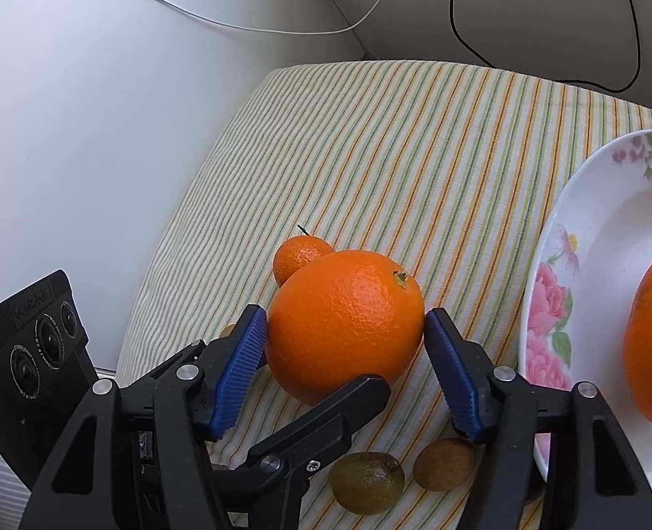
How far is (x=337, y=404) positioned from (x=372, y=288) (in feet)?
0.133

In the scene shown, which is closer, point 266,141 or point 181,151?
point 266,141

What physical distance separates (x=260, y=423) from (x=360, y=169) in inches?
6.79

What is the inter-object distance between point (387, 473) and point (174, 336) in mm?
205

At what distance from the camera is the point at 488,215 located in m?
0.138

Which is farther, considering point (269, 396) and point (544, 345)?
point (269, 396)

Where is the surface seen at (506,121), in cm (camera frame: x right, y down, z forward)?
(10.5, -8.2, 14.2)

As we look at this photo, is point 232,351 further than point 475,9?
No

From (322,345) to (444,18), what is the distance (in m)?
0.400

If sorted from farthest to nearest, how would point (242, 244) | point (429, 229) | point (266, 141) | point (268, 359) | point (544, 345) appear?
1. point (266, 141)
2. point (242, 244)
3. point (429, 229)
4. point (268, 359)
5. point (544, 345)

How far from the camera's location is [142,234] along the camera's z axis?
294mm

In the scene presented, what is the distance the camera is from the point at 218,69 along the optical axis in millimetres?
277

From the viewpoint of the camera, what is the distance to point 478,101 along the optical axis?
15.4 centimetres

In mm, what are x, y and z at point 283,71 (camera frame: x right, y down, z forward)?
(-49, -208, 284)

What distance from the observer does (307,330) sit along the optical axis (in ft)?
0.345

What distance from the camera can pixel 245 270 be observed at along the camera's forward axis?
0.215 m

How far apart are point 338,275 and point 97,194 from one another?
10.94 inches

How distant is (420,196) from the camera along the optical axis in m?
0.160

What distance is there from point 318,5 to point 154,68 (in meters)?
0.250

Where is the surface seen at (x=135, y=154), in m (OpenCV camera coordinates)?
(-0.196, -0.106, 0.256)

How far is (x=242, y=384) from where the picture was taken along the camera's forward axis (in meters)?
0.089

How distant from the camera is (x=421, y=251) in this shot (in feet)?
0.500

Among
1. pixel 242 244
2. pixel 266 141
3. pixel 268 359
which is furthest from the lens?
pixel 266 141
